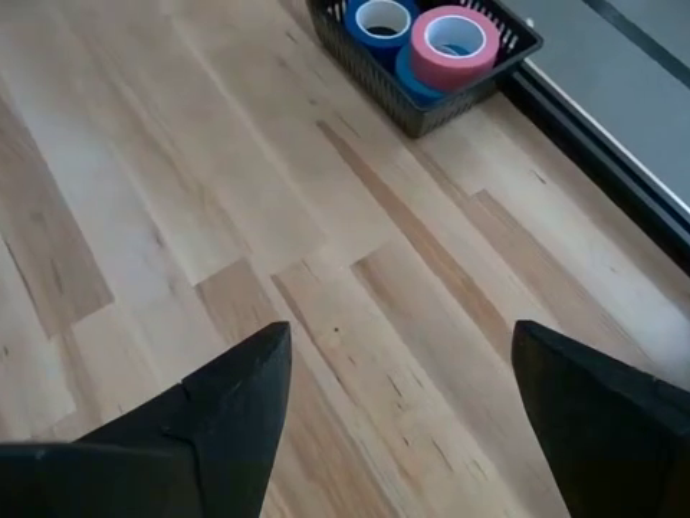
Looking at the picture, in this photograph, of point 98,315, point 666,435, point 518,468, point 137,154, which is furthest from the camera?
point 137,154

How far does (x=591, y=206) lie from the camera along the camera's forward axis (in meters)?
0.322

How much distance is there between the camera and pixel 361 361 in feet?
0.921

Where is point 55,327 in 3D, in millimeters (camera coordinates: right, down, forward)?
(-178, 42, 291)

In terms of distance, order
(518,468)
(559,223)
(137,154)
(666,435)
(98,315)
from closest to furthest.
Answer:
(666,435) < (518,468) < (98,315) < (559,223) < (137,154)

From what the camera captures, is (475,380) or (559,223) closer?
(475,380)

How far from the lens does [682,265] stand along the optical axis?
0.988 ft

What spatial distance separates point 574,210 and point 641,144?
53.20 inches

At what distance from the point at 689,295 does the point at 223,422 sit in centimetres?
33.4

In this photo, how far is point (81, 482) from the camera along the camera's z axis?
39mm

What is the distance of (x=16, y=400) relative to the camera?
10.78 inches

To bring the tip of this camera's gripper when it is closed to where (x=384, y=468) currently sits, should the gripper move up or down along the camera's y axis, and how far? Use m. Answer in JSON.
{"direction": "down", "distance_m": 0.098}

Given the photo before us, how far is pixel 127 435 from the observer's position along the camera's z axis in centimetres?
5.9

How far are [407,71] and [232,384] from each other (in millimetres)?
313

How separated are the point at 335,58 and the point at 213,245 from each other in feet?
0.602

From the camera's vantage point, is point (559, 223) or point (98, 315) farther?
point (559, 223)

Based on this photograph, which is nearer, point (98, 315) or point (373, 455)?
point (373, 455)

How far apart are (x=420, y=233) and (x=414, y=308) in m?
0.053

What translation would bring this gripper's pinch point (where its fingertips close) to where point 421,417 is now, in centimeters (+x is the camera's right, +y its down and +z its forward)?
(3.0, 7.4, 15.9)

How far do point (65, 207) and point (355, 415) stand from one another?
0.241 m

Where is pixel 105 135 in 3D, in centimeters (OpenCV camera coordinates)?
(-17.6, -9.1, 34.9)

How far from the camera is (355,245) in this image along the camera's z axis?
31.2cm

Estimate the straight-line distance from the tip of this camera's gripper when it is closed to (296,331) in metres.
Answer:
0.188

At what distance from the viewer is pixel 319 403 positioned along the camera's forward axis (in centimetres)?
27.2

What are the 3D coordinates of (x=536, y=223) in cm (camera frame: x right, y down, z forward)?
(13.4, -2.5, 31.8)

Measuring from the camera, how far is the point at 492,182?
1.087 feet

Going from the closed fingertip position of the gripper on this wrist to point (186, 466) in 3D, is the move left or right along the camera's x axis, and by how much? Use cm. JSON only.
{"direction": "left", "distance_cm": 3.4}
